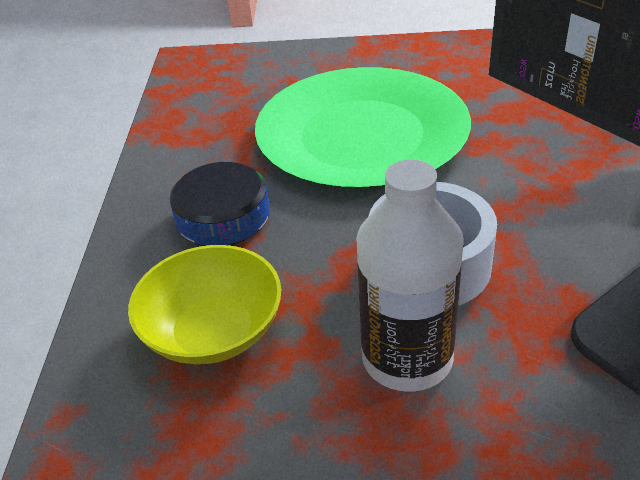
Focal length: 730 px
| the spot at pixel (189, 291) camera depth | 58.2 centimetres |
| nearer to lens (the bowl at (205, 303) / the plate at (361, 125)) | The bowl |
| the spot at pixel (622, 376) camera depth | 49.5 centimetres |
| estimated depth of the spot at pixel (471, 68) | 83.1 centimetres |
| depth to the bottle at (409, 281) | 43.5 centimetres |
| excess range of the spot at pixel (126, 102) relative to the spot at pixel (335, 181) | 160.6 centimetres |
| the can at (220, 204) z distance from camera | 62.1 centimetres |
